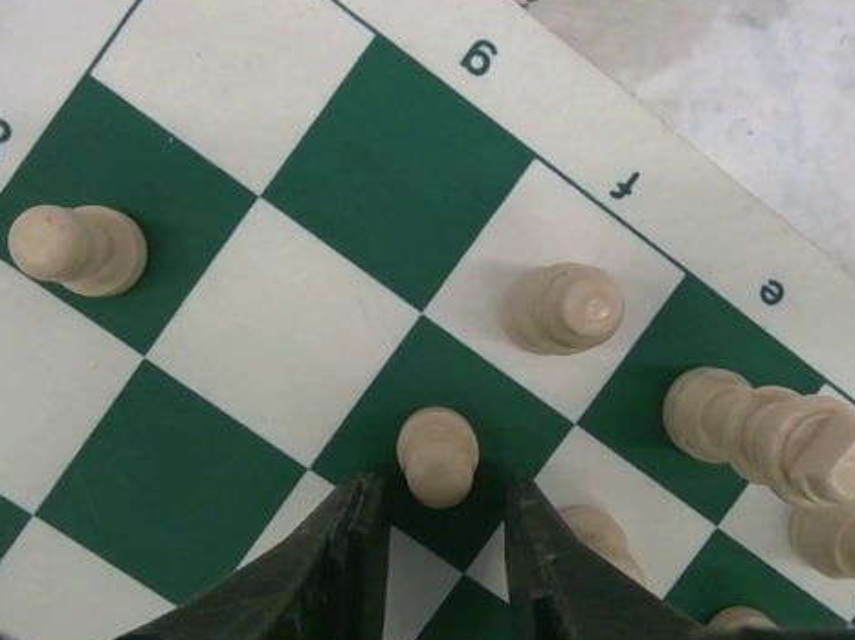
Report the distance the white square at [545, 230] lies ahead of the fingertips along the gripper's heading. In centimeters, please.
4.1 centimeters
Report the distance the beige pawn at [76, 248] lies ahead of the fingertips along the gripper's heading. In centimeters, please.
1.4 centimeters
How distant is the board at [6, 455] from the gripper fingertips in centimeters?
8.2 centimeters
